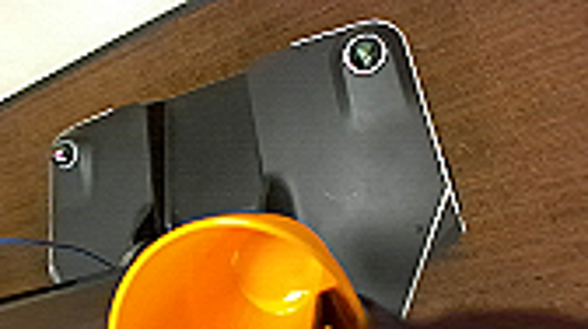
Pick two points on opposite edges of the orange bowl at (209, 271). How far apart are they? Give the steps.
True size ≈ 8.4 cm
Endpoints: (127, 271), (341, 271)
Apparent size = 341 − 127 = 214 px
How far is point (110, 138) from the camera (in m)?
0.552
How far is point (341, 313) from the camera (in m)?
0.110
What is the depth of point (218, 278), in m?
0.168
